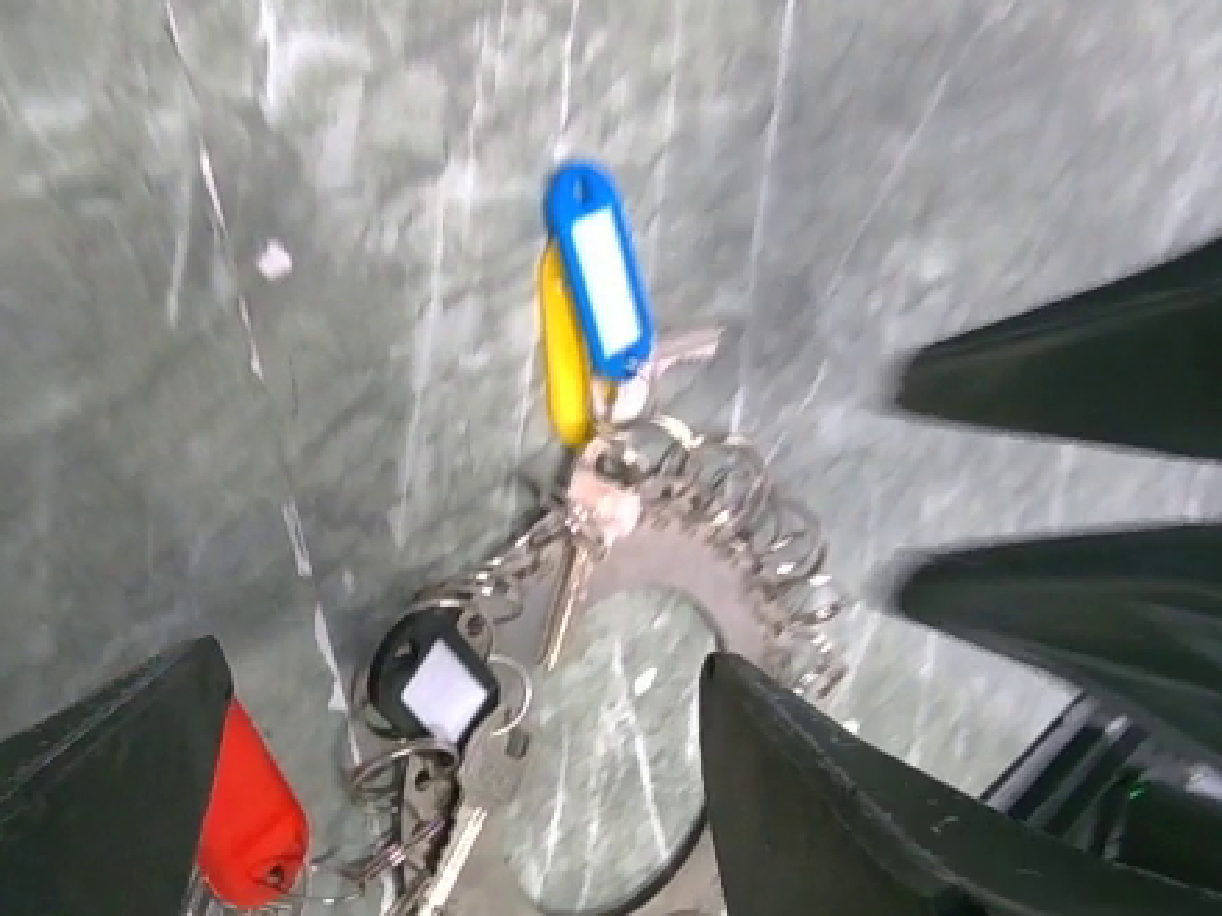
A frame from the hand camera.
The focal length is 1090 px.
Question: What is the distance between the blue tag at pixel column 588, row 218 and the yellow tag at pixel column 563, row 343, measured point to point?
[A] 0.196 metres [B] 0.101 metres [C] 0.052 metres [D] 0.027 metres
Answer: [D]

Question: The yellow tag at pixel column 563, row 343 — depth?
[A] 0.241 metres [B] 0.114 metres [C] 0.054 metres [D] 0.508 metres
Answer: [A]

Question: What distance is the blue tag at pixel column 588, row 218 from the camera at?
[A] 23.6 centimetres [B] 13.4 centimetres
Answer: [A]

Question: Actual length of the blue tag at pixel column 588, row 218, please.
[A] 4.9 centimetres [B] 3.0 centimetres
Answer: [A]

